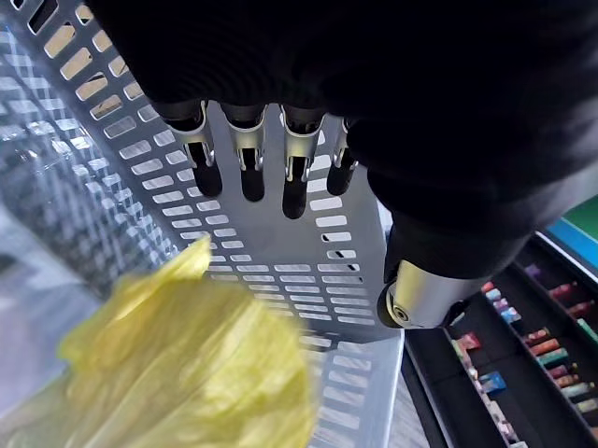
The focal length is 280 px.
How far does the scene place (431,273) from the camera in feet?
0.365

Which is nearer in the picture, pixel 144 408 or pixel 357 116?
pixel 357 116

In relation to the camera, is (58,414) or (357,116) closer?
(357,116)

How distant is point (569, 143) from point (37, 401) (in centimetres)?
30.0

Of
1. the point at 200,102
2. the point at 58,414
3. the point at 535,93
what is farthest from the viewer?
the point at 58,414

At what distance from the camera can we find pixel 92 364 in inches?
7.73

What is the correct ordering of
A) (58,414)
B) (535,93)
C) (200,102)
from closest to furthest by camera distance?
1. (535,93)
2. (200,102)
3. (58,414)

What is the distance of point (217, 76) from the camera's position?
7.8cm

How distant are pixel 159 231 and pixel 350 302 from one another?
0.207m

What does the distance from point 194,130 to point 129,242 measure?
19.3 centimetres

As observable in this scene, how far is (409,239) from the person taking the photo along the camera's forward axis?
10.3 cm

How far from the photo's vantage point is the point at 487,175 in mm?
76

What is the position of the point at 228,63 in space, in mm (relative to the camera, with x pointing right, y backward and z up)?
(-21, -76, 45)

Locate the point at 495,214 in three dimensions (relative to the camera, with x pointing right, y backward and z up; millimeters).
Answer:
(56, -84, 6)

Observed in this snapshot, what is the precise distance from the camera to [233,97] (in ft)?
0.289

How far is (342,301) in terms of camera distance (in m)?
0.277

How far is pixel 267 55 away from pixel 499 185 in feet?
0.234

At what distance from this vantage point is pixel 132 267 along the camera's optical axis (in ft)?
0.878

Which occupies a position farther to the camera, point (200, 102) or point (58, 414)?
point (58, 414)

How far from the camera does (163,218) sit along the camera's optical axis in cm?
28.5

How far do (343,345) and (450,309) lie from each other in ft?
0.648

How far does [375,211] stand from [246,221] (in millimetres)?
114

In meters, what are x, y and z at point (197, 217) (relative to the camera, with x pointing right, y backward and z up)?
(-0.103, -0.269, 0.015)
